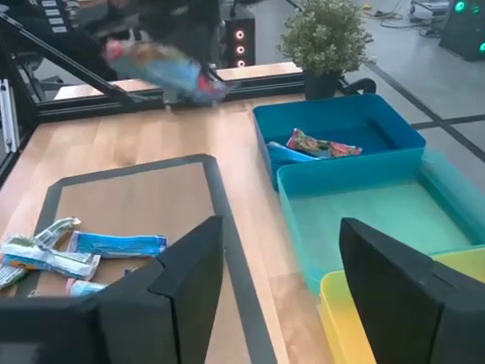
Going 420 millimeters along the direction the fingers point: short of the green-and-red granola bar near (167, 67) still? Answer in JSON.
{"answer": false}
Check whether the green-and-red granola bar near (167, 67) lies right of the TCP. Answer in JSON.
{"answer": false}
